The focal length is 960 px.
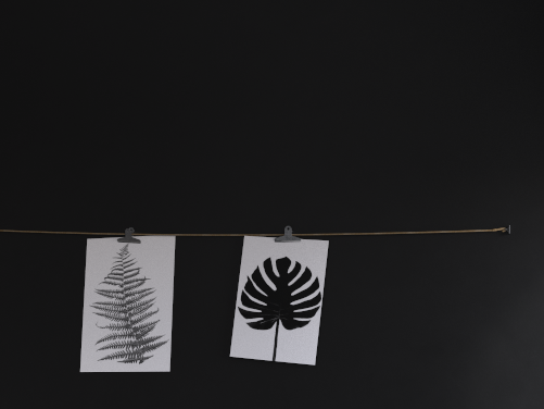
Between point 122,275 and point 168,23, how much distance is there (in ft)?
4.22

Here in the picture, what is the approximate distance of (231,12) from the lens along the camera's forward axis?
15.8 ft

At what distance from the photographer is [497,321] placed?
13.7 feet

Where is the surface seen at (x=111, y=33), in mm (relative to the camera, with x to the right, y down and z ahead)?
(-821, -869, 4944)

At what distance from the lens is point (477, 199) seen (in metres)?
4.31

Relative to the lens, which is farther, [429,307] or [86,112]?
[86,112]

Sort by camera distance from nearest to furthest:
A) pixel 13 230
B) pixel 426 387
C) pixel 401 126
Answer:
pixel 426 387, pixel 401 126, pixel 13 230

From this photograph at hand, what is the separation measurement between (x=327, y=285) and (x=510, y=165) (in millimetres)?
953

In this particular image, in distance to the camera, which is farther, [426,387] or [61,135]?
[61,135]

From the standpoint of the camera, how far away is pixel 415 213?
436 cm

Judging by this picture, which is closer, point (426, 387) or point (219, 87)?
point (426, 387)

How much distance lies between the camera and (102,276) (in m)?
4.66

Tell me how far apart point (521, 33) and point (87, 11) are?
215cm

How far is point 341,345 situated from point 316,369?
156mm

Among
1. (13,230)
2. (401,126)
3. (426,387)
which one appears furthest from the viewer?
(13,230)

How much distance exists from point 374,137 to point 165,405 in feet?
5.15

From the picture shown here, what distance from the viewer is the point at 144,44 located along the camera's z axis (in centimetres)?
488

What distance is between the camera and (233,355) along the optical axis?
4.40 m

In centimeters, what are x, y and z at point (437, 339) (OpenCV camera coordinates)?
(72, 59, 421)

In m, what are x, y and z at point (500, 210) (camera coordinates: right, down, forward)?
(0.99, 0.03, 4.27)

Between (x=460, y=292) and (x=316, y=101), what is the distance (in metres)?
1.12

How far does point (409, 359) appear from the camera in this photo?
4224 mm

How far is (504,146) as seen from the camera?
433 centimetres
